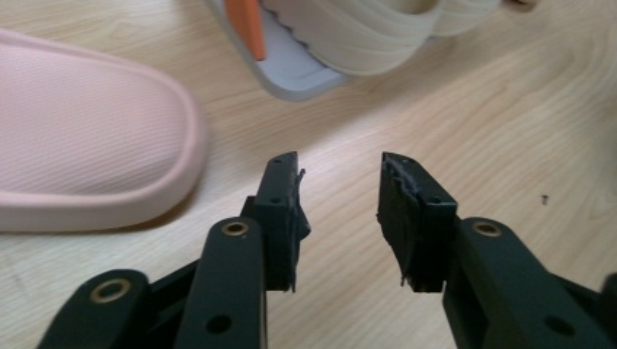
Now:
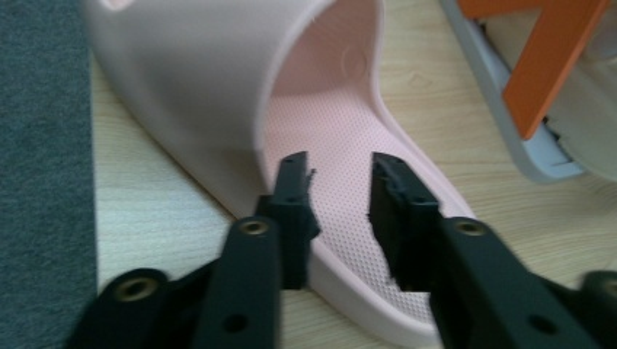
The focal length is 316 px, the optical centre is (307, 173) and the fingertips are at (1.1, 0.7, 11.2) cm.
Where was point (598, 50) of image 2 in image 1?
out of view
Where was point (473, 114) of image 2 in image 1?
[206, 48]
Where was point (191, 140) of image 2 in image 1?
out of view
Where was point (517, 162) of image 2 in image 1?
[265, 86]
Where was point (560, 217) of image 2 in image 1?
[325, 129]
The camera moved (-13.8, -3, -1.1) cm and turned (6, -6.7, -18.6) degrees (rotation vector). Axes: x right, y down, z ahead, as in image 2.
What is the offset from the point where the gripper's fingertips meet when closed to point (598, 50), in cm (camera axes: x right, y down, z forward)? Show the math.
In image 1: out of view, so can't triangulate
Depth by eye ≈ 19.2 cm
Right of the camera ≈ 17.9 cm
Down from the camera ≈ -7.6 cm
Offset = (right, down, depth) - fingertips = (17.9, -7.6, 19.2) - (1.1, 0.7, 11.2) = (16.8, -8.3, 8.0) cm
Between the fingers? no
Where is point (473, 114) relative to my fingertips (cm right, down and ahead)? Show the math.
In image 1: (206, 48)
Lens distortion: small
Corrected for the turn = (206, 48) rotated by (-6, 6.7, 18.6) degrees = (285, 69)
Parallax in x = 285 - 473 = -188 px
Pixels from centre = 285 - 307 = -22 px
Depth = (focal length · move right - pixels from centre · move ahead) / parallax = (316 · (-13.8) - (-22) · (-1.1)) / (-188) = (-4360.8 - 24.2) / (-188) = -4385 / (-188) = 23.3 cm
Right of the camera ≈ 12.4 cm
Down from the camera ≈ -4.4 cm
Offset = (right, down, depth) - fingertips = (12.4, -4.4, 23.3) - (1.1, 0.7, 11.2) = (11.3, -5.1, 12.1) cm
Between the fingers? no
